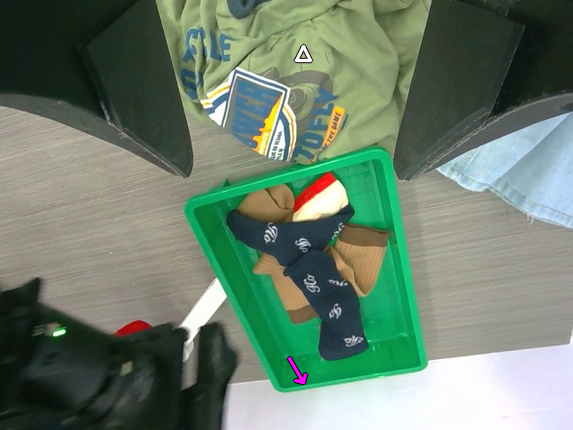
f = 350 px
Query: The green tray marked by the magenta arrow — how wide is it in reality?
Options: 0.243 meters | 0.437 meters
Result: 0.243 meters
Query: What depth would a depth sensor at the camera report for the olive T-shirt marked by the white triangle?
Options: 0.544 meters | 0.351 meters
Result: 0.351 meters
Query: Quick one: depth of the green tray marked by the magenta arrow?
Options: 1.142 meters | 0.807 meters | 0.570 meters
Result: 0.570 meters
